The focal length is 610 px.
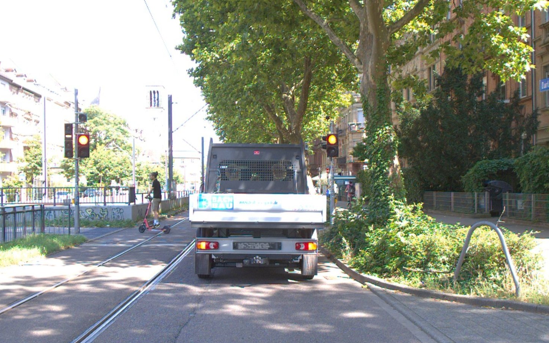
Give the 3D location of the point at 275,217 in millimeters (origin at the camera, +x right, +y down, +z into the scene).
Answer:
(9, 664, 9172)

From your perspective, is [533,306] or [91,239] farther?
[91,239]

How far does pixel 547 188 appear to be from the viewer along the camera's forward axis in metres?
20.4

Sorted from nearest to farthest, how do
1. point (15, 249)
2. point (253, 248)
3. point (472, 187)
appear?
point (253, 248), point (15, 249), point (472, 187)

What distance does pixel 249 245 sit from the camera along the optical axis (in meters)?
9.59

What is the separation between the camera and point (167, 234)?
1955 cm

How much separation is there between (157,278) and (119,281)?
78 cm

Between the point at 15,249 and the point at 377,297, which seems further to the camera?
the point at 15,249

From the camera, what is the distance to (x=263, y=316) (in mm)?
7347

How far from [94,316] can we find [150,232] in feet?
44.2

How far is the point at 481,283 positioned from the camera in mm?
8293

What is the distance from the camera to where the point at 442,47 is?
15.5m

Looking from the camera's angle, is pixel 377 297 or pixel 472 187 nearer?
pixel 377 297

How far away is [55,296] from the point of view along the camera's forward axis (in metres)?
8.45

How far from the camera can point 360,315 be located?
24.1 ft

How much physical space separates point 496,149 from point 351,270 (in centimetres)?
2047

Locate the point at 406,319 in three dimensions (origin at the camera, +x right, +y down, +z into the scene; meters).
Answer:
(1.55, 1.67, 7.21)

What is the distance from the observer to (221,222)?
9.17 metres

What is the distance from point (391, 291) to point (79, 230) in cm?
1371

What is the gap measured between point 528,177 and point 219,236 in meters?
14.7

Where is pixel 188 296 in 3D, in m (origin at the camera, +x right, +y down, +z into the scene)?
(-1.22, 1.70, 8.64)

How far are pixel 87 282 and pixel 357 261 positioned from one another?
4697 mm

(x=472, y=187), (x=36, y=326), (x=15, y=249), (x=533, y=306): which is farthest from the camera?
(x=472, y=187)
